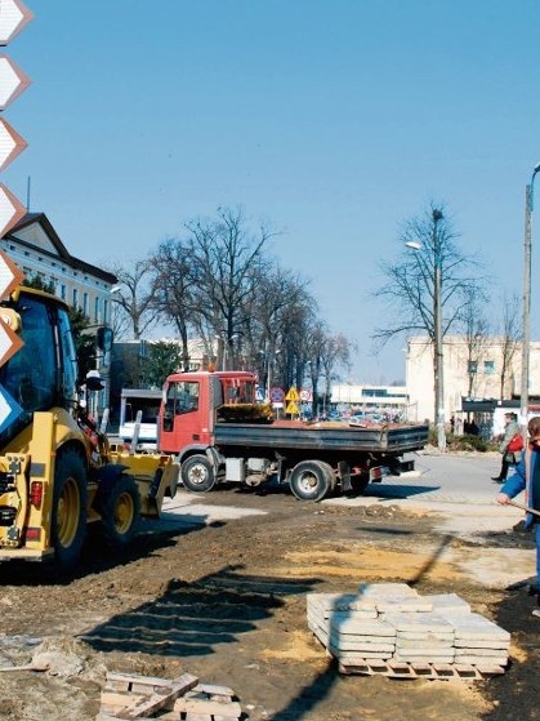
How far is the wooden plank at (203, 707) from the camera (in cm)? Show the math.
Endpoints: (173, 706), (241, 711)
Physical span ≈ 38.4 cm
Span in pixels = sqrt((241 - 173)^2 + (711 - 706)^2) = 68 px
Focal length ≈ 920 px
Distance = focal length * physical span / span in pixels = 920 * 38.4 / 68 = 519.5 cm
